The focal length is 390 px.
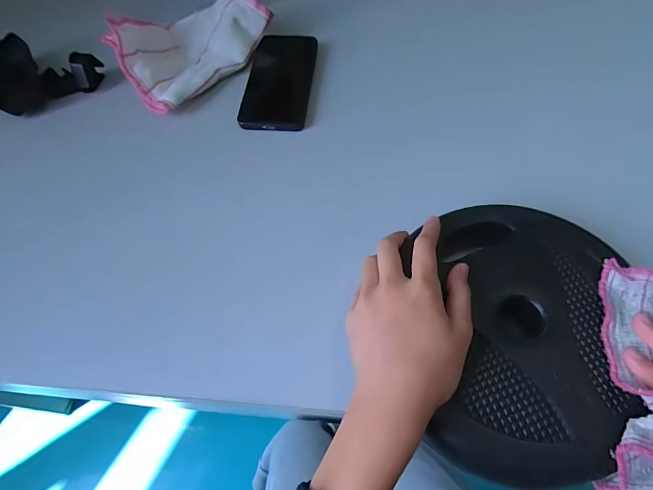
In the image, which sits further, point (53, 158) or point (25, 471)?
point (25, 471)

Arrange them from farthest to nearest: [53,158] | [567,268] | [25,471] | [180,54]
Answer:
[25,471]
[53,158]
[180,54]
[567,268]

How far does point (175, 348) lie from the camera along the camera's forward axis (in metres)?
1.46

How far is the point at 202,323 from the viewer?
143.4cm

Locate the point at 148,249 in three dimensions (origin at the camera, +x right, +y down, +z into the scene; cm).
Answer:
(-56.6, 1.6, 129.2)

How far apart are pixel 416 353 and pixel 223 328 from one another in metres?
1.34

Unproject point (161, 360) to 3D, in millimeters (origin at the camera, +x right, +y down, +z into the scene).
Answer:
(-594, 421, 1444)

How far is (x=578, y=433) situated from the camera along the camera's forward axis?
0.23m

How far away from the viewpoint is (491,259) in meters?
0.29

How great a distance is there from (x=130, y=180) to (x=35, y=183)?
25.3cm

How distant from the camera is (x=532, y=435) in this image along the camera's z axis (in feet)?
0.75

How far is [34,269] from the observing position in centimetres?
100.4

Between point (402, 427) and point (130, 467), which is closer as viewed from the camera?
point (402, 427)

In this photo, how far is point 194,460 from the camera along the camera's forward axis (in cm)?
102.4

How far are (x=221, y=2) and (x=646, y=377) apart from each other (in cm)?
54.8

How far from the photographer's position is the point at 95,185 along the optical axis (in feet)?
3.36

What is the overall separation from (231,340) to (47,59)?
1.19 m

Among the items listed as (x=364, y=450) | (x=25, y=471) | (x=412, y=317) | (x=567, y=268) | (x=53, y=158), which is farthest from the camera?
(x=25, y=471)

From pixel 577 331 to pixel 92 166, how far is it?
1062 mm

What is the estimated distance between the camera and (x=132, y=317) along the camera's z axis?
133.0 cm

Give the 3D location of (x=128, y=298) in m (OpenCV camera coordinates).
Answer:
(-0.605, 0.168, 1.241)

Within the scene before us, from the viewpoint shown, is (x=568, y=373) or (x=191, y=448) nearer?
(x=568, y=373)

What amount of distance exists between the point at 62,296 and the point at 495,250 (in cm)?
121.3
